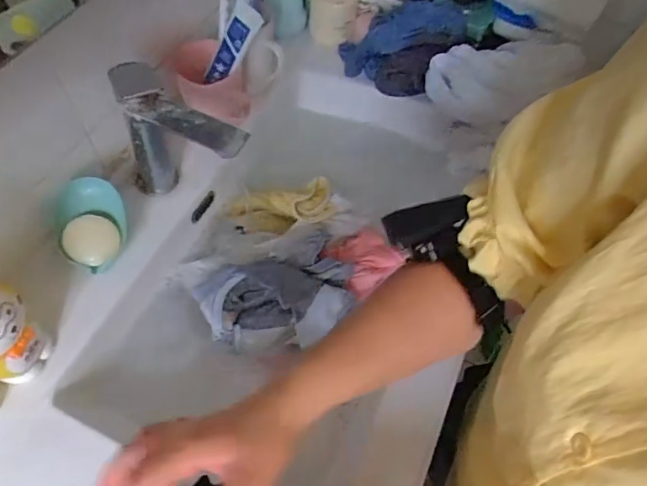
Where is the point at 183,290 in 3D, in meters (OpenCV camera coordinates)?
(-0.183, 0.063, 0.670)

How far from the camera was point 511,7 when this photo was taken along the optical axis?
74.5 centimetres

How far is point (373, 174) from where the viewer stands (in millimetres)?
775

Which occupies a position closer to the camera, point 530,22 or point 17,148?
point 17,148

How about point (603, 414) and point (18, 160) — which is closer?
point (603, 414)

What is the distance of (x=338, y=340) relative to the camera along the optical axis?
0.390 meters

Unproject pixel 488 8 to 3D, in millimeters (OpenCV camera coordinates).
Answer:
(248, -352, 766)

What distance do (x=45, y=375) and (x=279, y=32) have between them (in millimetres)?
634

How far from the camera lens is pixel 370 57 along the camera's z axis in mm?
784

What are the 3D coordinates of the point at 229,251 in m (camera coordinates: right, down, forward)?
(-0.129, 0.012, 0.701)

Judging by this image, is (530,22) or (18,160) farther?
(530,22)

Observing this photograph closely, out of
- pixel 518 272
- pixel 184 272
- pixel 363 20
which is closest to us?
pixel 518 272

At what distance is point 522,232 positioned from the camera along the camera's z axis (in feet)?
1.099

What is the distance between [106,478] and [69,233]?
1.075ft

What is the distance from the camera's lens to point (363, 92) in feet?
2.667

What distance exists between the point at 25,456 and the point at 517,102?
2.216 feet

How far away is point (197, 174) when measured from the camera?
70.7 centimetres

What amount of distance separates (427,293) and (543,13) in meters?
0.548

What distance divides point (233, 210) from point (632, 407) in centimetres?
57.6

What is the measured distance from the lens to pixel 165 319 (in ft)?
2.117

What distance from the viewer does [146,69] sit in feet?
1.871

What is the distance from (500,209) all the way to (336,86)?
0.539 m

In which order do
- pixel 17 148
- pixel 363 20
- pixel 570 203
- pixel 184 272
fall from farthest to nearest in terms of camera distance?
pixel 363 20 → pixel 184 272 → pixel 17 148 → pixel 570 203
